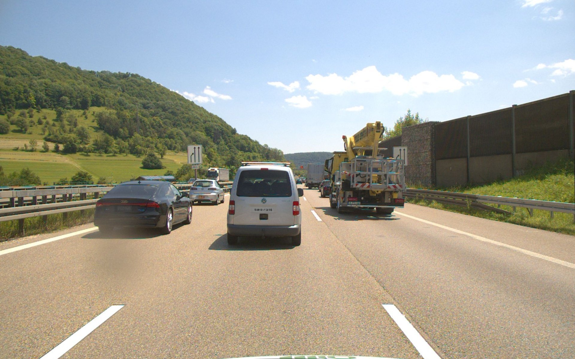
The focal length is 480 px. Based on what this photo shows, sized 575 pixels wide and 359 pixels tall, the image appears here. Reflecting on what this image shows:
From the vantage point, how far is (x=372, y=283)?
713 cm

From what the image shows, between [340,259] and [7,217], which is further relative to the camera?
[7,217]

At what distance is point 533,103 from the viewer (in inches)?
1098

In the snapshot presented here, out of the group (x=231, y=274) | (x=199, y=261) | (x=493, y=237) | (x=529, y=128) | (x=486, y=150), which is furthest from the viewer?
(x=486, y=150)

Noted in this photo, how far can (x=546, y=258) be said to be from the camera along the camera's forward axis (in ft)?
31.0

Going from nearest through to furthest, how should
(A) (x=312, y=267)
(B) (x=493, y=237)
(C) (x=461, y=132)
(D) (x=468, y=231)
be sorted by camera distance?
(A) (x=312, y=267), (B) (x=493, y=237), (D) (x=468, y=231), (C) (x=461, y=132)

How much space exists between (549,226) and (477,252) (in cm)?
677

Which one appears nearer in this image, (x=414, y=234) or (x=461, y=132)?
(x=414, y=234)

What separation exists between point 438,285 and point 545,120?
23.6 meters

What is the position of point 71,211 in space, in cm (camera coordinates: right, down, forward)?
(-707, 107, 1547)

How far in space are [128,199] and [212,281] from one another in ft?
19.3

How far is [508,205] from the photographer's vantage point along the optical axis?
19692mm

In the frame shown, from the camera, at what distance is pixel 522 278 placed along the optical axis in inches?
297

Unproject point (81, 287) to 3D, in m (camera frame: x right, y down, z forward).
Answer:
(-2.95, 1.49, 6.77)

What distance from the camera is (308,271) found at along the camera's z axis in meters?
8.13

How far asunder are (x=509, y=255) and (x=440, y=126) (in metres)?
30.1

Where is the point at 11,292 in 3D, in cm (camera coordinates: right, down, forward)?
(-371, 146, 640)

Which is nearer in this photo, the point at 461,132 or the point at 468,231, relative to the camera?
the point at 468,231

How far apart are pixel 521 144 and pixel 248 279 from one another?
26.3 m

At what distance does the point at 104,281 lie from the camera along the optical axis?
23.7ft

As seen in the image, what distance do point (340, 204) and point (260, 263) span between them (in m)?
12.9

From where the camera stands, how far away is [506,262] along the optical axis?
912 cm

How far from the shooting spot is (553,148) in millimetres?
26431
